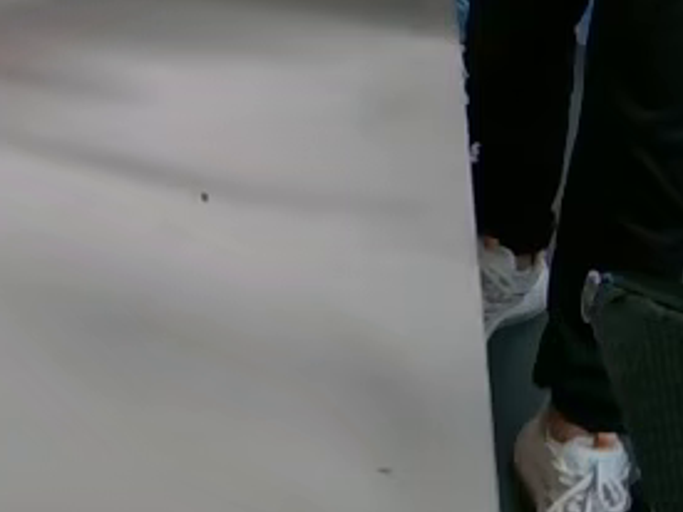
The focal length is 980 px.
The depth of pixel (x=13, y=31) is 0.293 m.
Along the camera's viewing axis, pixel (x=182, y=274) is 0.213 m out.
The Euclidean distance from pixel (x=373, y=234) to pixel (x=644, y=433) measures 0.137 m.
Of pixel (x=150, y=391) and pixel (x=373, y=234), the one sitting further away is pixel (x=373, y=234).
